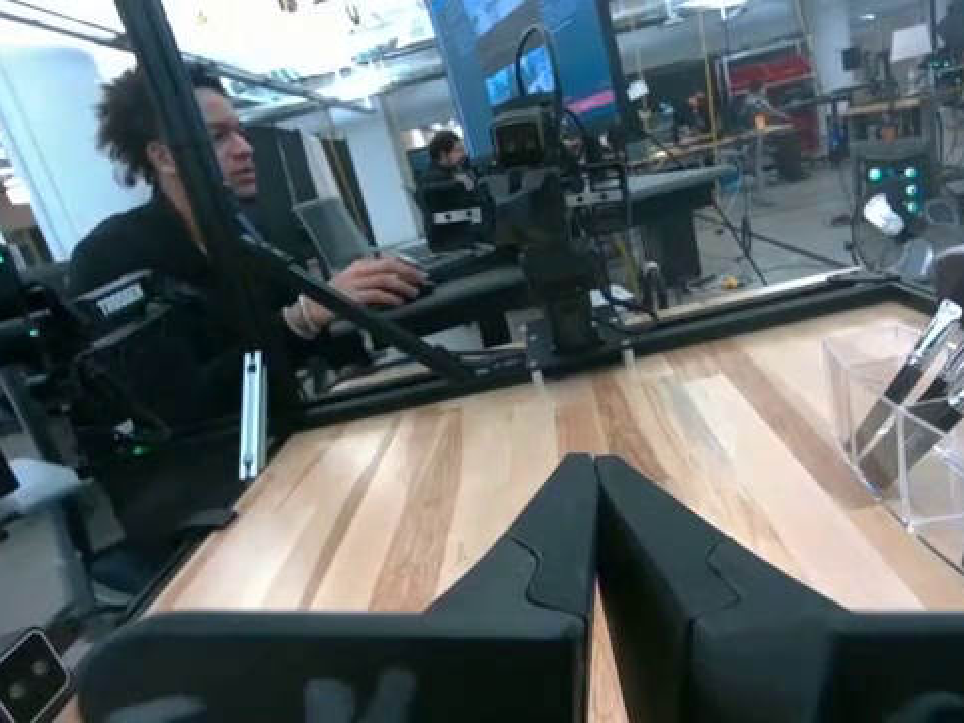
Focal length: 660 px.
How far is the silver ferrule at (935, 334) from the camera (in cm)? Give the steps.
Physical size ≈ 4.4 cm
Endpoints: (915, 366), (955, 304)
Size in the image = √((955 − 915)² + (366 − 304)²) = 74 px
Distance = focal length × physical size / size in the image = 660 × 4.4 / 74 = 39.2 cm
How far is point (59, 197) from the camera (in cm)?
352.2
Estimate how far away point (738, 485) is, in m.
0.455
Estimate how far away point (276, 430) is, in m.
0.764
